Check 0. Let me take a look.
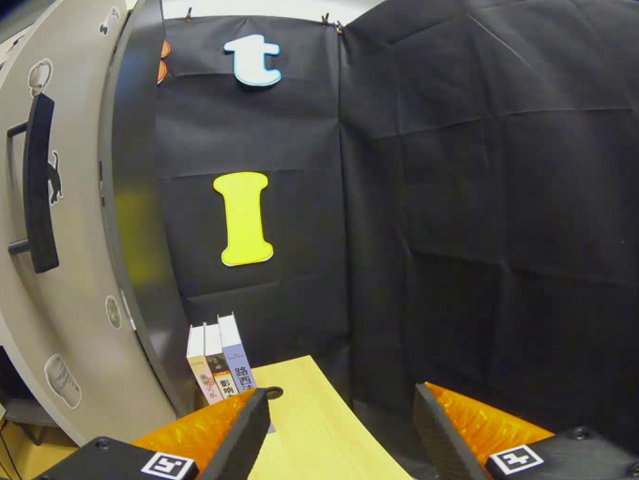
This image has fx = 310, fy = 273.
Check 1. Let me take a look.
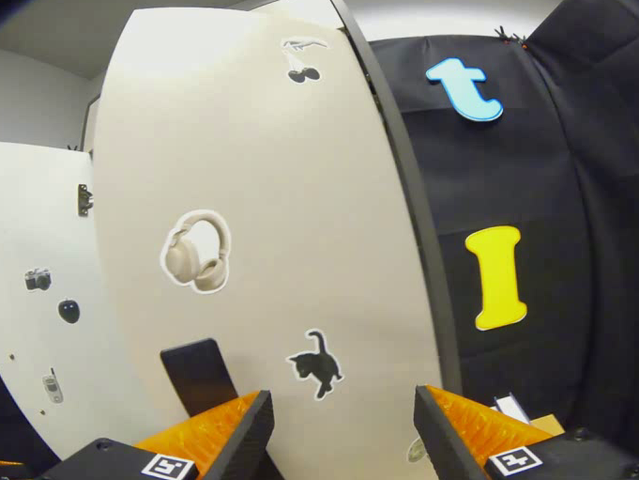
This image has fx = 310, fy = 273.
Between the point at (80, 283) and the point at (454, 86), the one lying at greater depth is the point at (454, 86).
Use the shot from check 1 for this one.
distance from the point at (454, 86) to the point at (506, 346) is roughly 87 centimeters
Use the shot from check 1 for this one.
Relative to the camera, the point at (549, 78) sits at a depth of 64 centimeters.
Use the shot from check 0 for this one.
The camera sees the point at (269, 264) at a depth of 92 centimeters.
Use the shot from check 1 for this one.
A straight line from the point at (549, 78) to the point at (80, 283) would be 137 centimeters long.
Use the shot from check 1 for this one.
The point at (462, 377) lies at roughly 67 centimeters from the camera.
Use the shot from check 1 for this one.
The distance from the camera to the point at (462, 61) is 74 centimeters.
